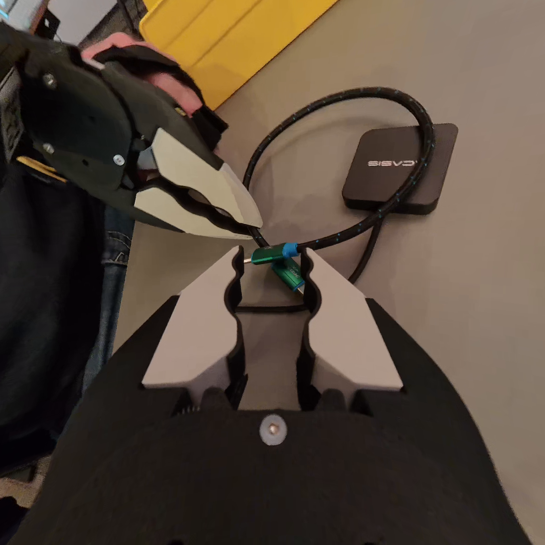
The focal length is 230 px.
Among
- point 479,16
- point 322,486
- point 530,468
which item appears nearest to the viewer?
point 322,486

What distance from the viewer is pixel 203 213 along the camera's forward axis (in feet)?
0.580

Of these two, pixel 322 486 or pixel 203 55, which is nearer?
pixel 322 486

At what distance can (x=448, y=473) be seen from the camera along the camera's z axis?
4.7cm

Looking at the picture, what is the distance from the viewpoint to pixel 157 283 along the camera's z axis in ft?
0.831

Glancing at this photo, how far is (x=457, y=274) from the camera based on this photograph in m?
0.134

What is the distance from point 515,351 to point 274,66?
13.64 inches

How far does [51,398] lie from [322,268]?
1.136 feet

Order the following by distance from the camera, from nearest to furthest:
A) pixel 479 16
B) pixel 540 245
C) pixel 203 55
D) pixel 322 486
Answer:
pixel 322 486, pixel 540 245, pixel 479 16, pixel 203 55

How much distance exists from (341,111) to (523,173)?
14.3 cm

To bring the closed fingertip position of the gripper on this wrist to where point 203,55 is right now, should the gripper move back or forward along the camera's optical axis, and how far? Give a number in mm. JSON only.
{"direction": "forward", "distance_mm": 95}

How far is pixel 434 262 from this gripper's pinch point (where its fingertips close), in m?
0.101

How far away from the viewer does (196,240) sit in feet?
0.802

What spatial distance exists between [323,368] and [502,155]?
0.583 feet

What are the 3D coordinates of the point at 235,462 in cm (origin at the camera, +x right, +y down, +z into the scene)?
(-0.7, 3.7, 4.5)

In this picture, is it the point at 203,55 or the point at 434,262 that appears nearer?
the point at 434,262

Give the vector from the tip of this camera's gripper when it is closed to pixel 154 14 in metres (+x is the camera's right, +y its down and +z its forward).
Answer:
(-0.108, -0.221, 0.056)

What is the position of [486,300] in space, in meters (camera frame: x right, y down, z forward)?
(0.117, 0.015, 0.124)

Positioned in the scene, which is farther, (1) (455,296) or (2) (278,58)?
(2) (278,58)

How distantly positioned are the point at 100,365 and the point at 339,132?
361 millimetres

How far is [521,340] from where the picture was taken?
0.114 meters

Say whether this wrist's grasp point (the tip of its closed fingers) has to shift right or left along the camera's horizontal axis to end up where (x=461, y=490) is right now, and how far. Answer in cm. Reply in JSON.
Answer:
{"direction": "right", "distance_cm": 3.4}

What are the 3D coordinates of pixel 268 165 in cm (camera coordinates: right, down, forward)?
(-0.4, -10.7, 23.0)

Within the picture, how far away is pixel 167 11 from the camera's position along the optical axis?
210 mm

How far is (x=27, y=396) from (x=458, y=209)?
0.411 m

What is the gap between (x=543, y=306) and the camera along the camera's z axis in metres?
0.114

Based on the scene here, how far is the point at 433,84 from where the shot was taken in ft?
0.576
